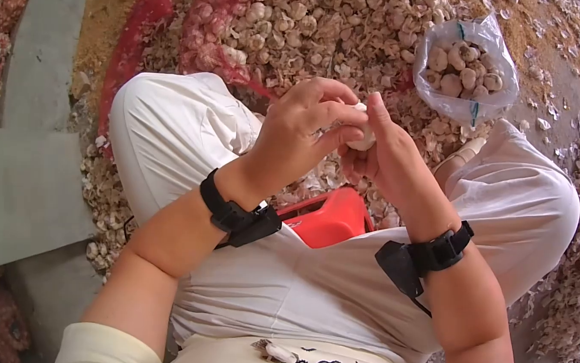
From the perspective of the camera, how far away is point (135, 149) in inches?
13.23

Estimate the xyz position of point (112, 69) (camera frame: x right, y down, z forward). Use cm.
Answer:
(-76.0, -45.0, 84.7)

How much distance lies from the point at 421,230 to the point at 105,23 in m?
1.484

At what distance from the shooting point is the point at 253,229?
0.317m

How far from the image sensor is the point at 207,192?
28.7 cm

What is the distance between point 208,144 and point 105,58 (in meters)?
1.010

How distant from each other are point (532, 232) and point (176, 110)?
535 mm

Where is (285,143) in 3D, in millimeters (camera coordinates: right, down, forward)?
(-4, -35, 244)

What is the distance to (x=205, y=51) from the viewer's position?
59.8 centimetres

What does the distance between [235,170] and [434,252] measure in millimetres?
228

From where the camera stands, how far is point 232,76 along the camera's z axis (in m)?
0.670

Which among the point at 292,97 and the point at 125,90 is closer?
the point at 292,97

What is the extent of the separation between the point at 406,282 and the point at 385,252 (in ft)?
0.145

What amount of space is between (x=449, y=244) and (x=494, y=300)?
90 millimetres

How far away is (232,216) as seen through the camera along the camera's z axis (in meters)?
0.284

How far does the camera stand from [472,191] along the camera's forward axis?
322mm

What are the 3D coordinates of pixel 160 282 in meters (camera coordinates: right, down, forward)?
(-0.162, 0.125, 0.279)

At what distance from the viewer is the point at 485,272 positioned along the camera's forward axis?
212 millimetres

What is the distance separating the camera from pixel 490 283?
205mm
